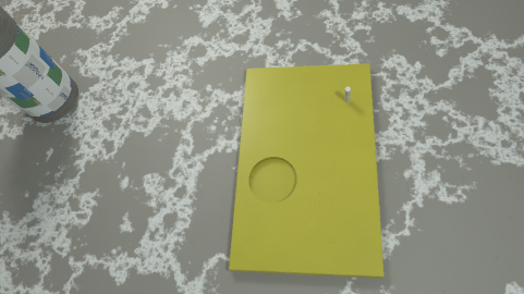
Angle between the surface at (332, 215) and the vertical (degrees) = 90 degrees
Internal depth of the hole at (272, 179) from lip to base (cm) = 0.5cm
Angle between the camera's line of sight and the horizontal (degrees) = 64 degrees
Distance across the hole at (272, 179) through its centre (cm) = 4.5cm
